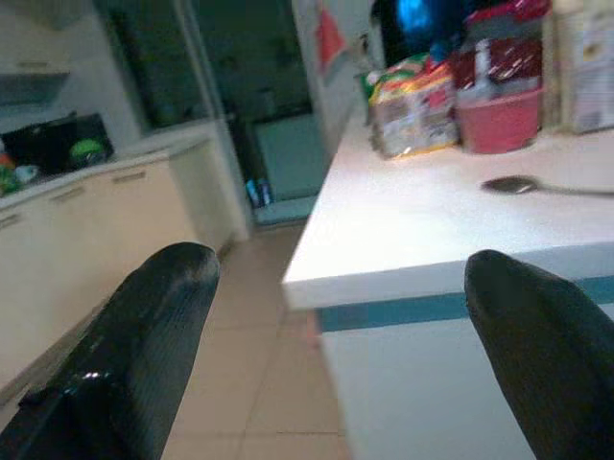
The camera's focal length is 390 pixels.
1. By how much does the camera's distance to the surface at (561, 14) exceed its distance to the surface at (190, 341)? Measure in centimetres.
Approx. 45.9 cm.
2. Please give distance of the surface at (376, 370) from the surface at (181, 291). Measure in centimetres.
Approx. 36.8 cm.
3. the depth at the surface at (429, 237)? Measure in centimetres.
Approx. 38.4 cm.
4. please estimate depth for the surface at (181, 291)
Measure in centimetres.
Approx. 7.9 cm.
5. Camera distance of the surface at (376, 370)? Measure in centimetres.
Approx. 40.8 cm.
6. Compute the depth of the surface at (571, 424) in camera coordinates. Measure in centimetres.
Approx. 6.4 cm.
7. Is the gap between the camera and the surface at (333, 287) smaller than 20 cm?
No.
